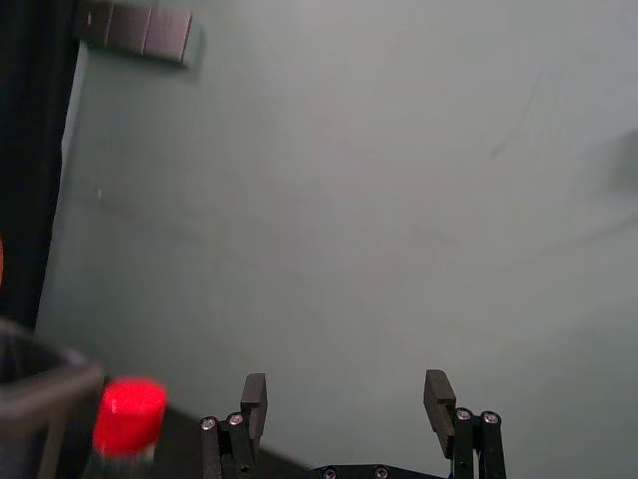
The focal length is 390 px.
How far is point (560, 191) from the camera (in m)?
0.61
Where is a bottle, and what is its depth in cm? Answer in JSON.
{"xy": [134, 403], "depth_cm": 17.8}
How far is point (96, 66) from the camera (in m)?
0.80
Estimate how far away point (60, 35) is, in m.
0.76
